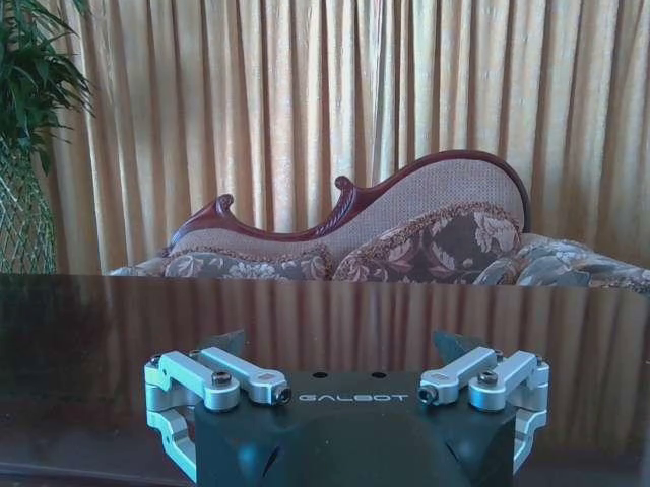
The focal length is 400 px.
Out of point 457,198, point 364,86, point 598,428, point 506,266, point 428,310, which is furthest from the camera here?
point 364,86

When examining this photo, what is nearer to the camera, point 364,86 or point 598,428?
point 598,428

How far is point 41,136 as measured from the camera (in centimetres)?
196.4

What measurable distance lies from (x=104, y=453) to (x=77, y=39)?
2.825 metres

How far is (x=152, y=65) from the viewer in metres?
2.361

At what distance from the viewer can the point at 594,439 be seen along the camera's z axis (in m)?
0.283

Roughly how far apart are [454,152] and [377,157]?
61.9 cm

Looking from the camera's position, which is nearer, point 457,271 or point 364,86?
point 457,271

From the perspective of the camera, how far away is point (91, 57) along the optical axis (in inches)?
94.28

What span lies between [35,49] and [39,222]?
804 millimetres

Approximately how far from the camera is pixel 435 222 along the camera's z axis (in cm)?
152.3

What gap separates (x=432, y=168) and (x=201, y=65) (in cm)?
151.4

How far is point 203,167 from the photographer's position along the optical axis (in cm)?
244.0

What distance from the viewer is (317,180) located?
2.354 meters

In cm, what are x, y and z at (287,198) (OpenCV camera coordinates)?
(-19.2, -28.7, 237.4)

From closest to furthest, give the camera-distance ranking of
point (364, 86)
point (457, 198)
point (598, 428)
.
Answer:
point (598, 428) < point (457, 198) < point (364, 86)

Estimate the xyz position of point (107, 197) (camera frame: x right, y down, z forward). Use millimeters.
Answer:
(-1368, -316, 2537)

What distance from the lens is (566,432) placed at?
11.46 inches

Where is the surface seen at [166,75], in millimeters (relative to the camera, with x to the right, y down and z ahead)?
(-922, -1024, 2361)

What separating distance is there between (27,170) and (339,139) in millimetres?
1593

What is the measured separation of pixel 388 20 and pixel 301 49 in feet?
1.648

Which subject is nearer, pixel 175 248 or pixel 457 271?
pixel 457 271

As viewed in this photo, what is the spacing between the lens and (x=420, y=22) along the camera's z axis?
85.03 inches
